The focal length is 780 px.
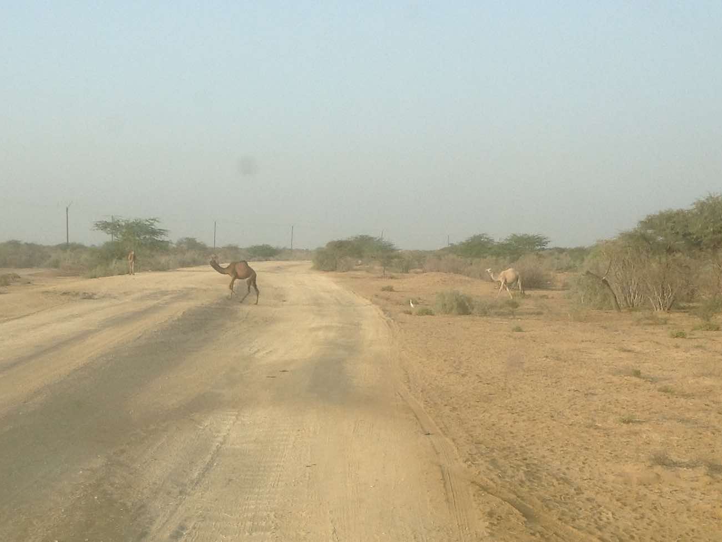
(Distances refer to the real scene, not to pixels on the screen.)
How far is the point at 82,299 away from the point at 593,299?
1511cm

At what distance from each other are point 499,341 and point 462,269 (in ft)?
116

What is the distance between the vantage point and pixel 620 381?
11406mm

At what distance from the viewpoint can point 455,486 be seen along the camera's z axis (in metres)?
6.32

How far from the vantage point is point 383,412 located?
9.00 metres

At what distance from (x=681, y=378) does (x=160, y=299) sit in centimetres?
1517

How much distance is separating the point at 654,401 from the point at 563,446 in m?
2.69

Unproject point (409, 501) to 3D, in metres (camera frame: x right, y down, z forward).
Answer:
(0.34, 1.70, 5.88)

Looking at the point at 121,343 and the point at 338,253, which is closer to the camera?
the point at 121,343

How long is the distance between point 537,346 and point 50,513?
11.7 m

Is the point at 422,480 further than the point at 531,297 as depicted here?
No

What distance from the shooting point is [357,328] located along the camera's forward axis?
17782 millimetres

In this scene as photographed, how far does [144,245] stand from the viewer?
53774mm

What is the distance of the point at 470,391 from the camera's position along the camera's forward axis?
10629 millimetres

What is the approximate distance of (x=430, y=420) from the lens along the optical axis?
28.6 ft

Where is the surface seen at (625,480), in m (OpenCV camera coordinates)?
(2.11, 1.70, 6.71)

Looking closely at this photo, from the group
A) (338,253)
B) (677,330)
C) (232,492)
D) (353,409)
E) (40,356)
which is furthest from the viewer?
(338,253)

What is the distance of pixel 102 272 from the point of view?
43.2m

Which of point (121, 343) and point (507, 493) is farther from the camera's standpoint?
point (121, 343)

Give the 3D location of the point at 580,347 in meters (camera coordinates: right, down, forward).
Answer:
(3.99, 1.42, 15.18)

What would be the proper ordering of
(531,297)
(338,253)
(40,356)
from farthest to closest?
(338,253)
(531,297)
(40,356)

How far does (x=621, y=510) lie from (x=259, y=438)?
10.4 ft

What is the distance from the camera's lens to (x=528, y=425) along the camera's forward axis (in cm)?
862
